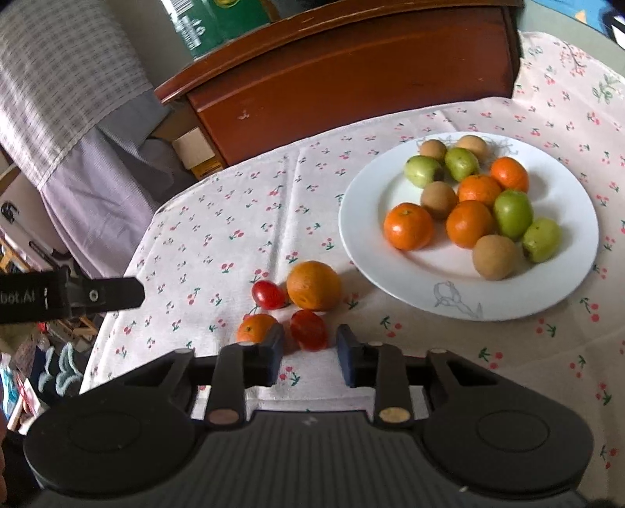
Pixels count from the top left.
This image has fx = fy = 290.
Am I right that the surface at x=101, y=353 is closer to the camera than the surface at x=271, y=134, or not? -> Yes
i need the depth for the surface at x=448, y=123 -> About 11.1in from the camera.
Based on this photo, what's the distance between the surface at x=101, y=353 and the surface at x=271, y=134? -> Approximately 13.6in.
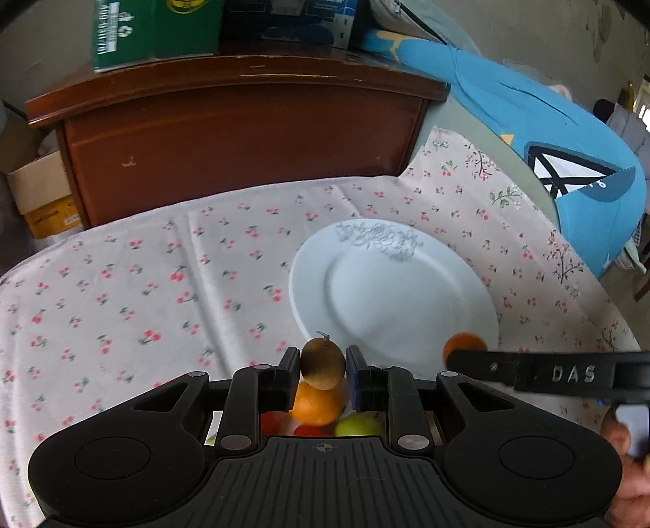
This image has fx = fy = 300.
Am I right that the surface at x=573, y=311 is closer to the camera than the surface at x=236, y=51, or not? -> No
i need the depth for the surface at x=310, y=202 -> About 14.0in from the camera.
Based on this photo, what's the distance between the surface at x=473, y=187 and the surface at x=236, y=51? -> Approximately 12.8in.
